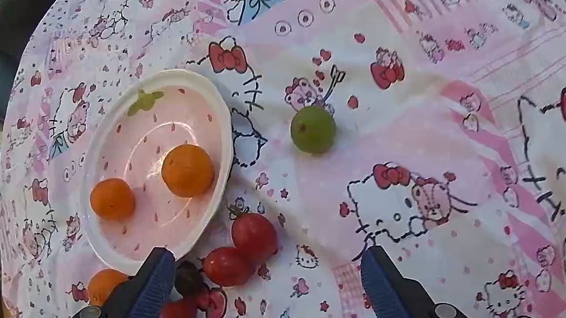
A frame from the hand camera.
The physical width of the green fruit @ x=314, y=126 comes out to 1.2 in.
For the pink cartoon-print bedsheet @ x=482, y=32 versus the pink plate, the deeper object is the pink plate.
